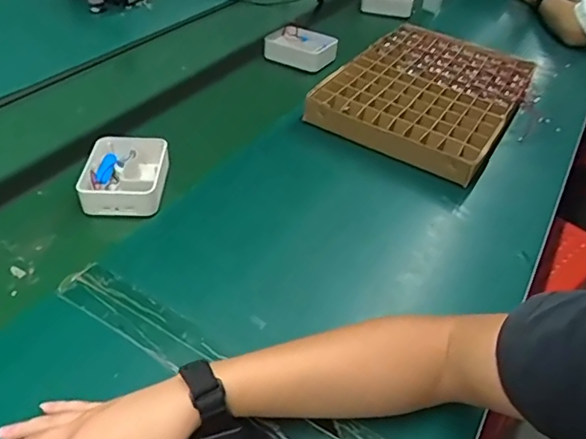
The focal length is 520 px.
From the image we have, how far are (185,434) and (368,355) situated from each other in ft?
0.531

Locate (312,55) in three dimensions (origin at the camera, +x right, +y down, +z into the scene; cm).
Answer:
(3.8, -31.7, 101.1)

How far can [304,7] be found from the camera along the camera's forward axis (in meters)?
1.320

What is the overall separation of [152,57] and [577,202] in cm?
123.3

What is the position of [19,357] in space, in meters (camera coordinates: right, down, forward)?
(-0.265, 0.134, 0.507)

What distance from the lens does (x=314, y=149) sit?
32.36 inches

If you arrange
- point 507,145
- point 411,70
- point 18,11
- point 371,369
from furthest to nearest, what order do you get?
point 18,11 > point 411,70 > point 507,145 > point 371,369

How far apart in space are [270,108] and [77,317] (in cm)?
66.5

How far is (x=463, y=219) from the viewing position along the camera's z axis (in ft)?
2.374

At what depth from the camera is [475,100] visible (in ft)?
2.852

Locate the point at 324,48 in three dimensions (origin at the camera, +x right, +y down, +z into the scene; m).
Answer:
(0.062, -0.333, 1.016)

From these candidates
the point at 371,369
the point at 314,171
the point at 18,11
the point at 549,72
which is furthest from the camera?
the point at 18,11

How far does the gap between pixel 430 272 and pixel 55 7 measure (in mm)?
1052

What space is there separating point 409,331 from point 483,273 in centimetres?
23.0

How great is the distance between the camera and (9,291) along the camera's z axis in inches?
22.63

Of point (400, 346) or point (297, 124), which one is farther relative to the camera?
point (297, 124)

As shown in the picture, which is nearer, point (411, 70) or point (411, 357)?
point (411, 357)

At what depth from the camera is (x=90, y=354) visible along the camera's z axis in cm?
51.4

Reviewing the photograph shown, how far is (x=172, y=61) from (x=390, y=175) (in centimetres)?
54.7

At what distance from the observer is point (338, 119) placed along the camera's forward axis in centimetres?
80.4

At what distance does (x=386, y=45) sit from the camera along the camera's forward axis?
39.31 inches

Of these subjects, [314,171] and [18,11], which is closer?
[314,171]

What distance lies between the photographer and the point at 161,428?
0.400 m
